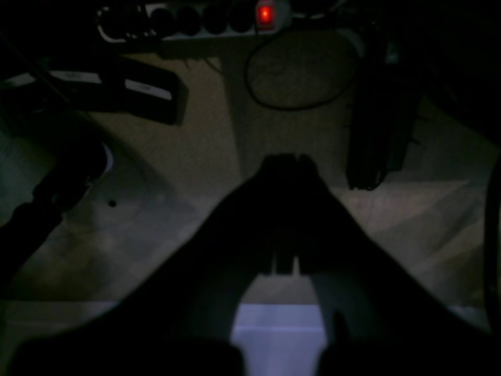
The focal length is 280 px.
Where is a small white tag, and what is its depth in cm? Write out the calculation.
Pixel: (132, 85)
Edge pixels: (125, 83), (171, 96)
Apparent span = sqrt((171 - 125)**2 + (96 - 83)**2) = 48 px
Physical span ~ 9.8 cm
Distance from the camera = focal length * physical span / apparent span = 280 * 9.8 / 48 = 57.2 cm
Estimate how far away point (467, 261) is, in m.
0.958
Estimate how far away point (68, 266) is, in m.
1.103
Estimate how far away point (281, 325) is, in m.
1.063
